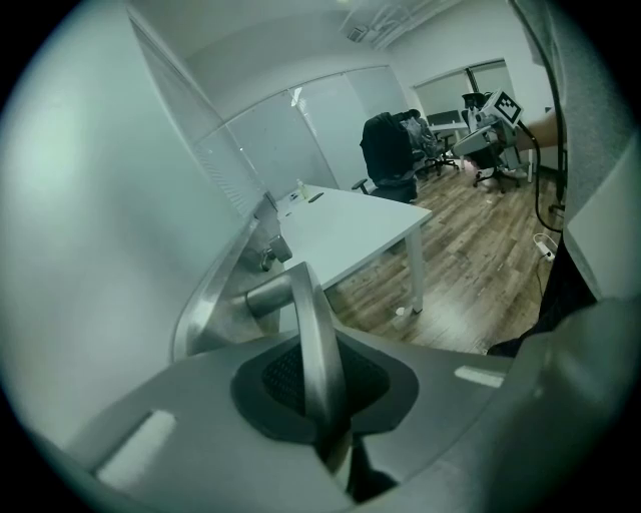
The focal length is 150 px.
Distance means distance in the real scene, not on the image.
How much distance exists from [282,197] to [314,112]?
153.8 centimetres

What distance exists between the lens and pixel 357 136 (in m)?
2.259

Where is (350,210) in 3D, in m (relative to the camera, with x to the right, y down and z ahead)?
(0.160, -0.218, 0.766)

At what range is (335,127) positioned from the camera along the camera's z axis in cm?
211.1

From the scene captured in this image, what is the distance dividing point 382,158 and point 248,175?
4.234 feet

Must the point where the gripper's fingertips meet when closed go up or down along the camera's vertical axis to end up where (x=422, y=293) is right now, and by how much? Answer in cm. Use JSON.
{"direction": "down", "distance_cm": 18.7}

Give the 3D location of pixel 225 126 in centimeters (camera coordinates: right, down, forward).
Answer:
(-135.6, -181.9, 158.1)

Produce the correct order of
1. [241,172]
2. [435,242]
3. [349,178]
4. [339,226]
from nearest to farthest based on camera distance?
[339,226]
[241,172]
[435,242]
[349,178]

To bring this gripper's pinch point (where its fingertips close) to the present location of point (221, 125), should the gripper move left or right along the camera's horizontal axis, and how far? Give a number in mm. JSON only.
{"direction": "left", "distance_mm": 1179}

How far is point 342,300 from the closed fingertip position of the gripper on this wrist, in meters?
1.226

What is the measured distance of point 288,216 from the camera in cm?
124.0

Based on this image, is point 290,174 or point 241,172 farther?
point 290,174

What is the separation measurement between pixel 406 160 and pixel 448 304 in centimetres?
125.8

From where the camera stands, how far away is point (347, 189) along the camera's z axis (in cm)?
266.7

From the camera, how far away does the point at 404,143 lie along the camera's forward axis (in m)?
1.076

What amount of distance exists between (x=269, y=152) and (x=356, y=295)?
7.744 ft

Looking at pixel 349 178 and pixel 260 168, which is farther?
pixel 349 178

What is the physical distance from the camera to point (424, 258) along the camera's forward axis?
3.750ft

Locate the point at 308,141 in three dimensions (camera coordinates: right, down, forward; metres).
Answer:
(-0.174, -1.802, 2.123)

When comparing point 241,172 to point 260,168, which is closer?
point 241,172

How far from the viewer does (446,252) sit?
105.1 cm

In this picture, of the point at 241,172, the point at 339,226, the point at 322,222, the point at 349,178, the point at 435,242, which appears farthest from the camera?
the point at 349,178

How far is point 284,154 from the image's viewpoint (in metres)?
2.121

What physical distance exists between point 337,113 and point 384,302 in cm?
289.5

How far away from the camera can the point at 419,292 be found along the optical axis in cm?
75.4

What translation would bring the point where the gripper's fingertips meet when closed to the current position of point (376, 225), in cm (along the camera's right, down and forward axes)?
(20.9, -15.5, 44.5)

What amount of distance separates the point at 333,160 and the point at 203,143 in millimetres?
2284
